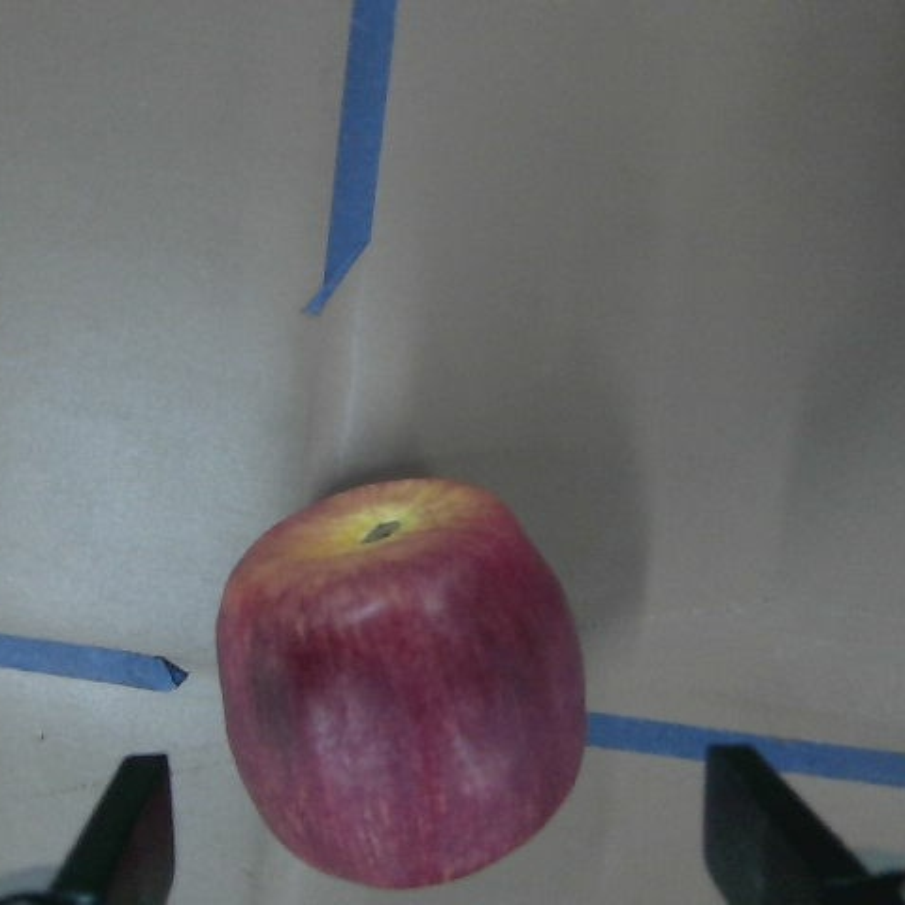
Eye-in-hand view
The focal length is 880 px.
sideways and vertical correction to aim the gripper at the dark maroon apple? Slide 0.2 inches left and 0.9 inches up.
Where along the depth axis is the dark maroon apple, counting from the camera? 6.1 inches or so.
